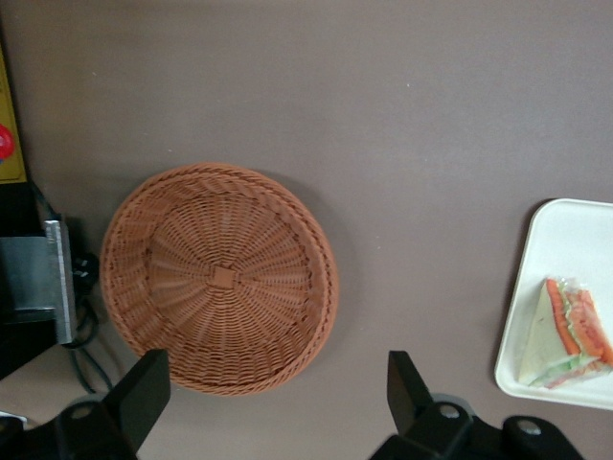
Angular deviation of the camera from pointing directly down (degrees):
13°
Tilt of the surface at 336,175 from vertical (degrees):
90°
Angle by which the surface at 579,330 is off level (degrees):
67°
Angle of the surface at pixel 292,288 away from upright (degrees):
82°
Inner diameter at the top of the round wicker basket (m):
0.27 metres
